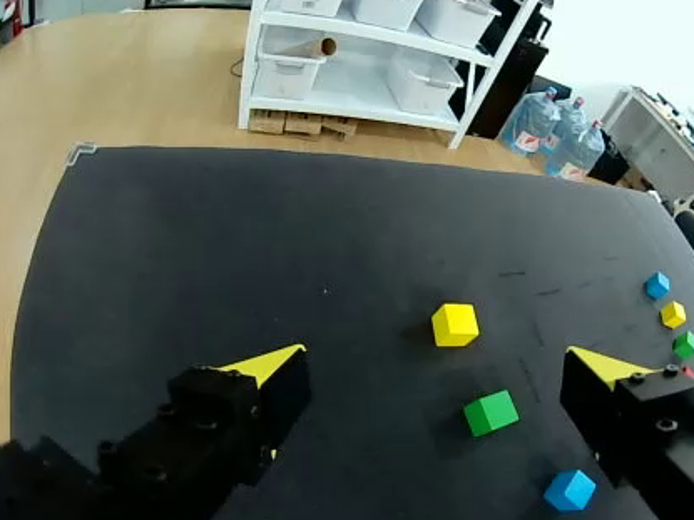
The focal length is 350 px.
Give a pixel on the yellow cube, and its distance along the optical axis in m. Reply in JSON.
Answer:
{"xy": [457, 325], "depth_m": 0.292}

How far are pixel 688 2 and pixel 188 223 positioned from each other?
333.9 cm

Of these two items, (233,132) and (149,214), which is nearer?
(149,214)

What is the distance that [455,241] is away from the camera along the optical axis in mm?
390

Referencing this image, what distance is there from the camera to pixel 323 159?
0.42 metres

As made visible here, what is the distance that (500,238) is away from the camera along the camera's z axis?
1.343 feet

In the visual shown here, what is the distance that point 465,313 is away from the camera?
30.1 centimetres

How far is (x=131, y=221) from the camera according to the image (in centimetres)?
31.0

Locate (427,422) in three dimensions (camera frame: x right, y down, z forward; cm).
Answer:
(5.9, 13.6, 26.6)

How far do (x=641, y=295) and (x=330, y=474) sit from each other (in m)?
0.51

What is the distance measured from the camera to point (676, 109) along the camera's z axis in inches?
67.30

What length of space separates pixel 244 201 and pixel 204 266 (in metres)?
0.09

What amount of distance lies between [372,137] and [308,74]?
485mm

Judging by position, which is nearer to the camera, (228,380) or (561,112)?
(228,380)

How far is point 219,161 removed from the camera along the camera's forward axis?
382 mm

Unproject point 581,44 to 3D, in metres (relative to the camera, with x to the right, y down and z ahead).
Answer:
(1.517, -1.474, 1.662)

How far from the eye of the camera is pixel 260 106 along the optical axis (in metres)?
1.46
